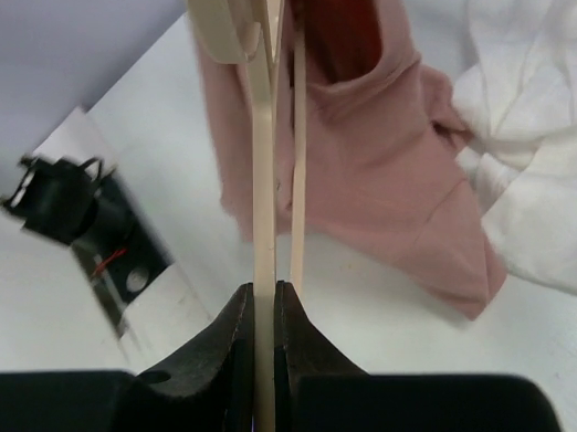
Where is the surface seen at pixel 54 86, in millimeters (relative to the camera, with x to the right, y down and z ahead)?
(-366, -202, 683)

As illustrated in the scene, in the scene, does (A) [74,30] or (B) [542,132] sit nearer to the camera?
(B) [542,132]

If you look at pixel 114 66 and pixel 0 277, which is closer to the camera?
pixel 0 277

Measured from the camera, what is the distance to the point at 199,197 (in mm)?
534

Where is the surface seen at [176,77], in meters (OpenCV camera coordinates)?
(-0.166, -0.203, 0.650)

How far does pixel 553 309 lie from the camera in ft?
1.082

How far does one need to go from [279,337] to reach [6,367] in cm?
62.6

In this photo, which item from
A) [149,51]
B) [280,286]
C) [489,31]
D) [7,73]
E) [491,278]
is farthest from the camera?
[149,51]

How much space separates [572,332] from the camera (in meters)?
0.319

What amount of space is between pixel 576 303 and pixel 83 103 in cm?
73.1

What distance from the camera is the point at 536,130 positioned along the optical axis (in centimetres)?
35.6

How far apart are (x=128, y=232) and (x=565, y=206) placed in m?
0.464

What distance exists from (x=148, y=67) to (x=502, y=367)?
24.91 inches

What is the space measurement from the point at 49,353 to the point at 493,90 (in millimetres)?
584

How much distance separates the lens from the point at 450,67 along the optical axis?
45.6 centimetres

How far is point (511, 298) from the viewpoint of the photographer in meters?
0.345

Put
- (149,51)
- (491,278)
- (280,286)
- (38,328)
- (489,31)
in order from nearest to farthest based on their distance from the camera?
(280,286), (491,278), (489,31), (38,328), (149,51)

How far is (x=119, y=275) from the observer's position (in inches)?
20.99

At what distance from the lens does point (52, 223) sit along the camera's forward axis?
442 mm

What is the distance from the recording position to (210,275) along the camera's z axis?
1.576 feet

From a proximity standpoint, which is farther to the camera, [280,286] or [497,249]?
[497,249]

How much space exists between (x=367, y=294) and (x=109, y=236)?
31.7 cm

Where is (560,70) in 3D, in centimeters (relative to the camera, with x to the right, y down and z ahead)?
(22.3, -11.9, 36.2)
